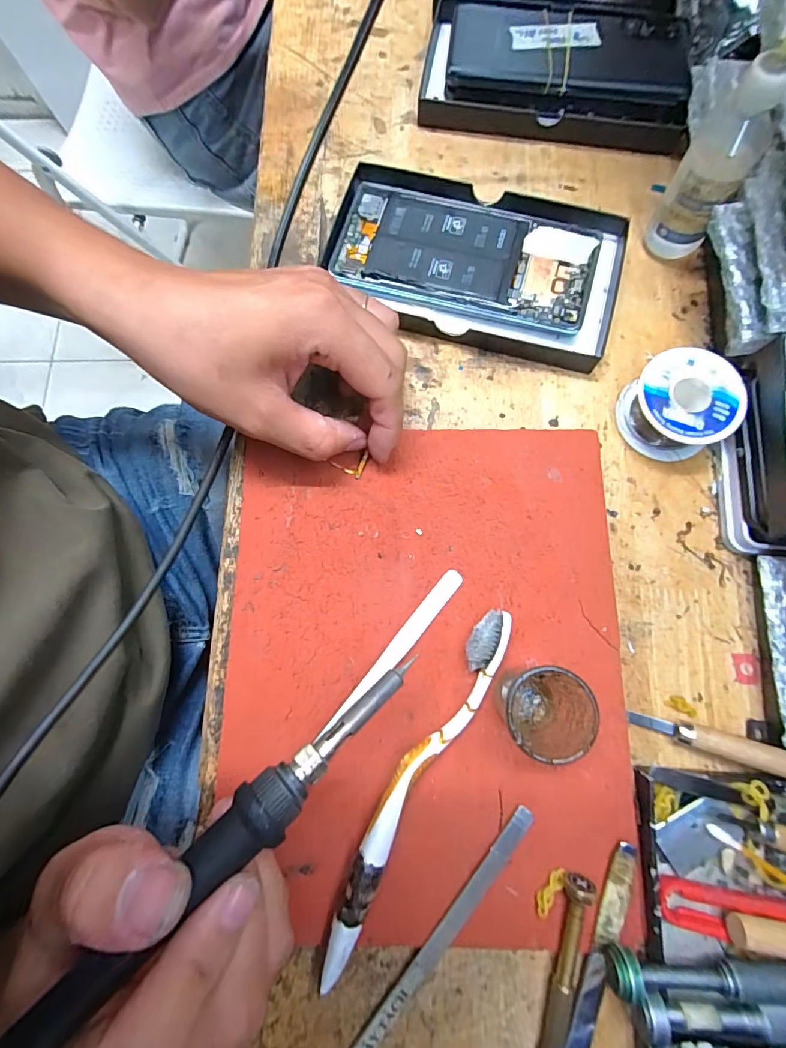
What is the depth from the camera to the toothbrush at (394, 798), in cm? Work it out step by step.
Edges: (508, 611), (319, 979)
Actual size across the view ≈ 19.6 cm
Size in pixels = √((508 - 319)² + (979 - 611)²) = 414 px
Focal length ≈ 440 px
Depth = focal length × actual size / size in pixels = 440 × 19.6 / 414 = 20.8 cm
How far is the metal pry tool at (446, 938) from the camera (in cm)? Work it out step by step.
Edges: (529, 811), (362, 1047)
Actual size across the view ≈ 13.3 cm
Size in pixels = √((529 - 362)² + (1047 - 811)²) = 289 px
Depth = focal length × actual size / size in pixels = 440 × 13.3 / 289 = 20.2 cm
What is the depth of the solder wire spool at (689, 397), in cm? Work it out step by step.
Edges: (615, 406), (748, 405)
Actual size across the view ≈ 7.3 cm
Size in pixels = √((748 - 615)² + (406 - 405)²) = 133 px
Depth = focal length × actual size / size in pixels = 440 × 7.3 / 133 = 24.2 cm
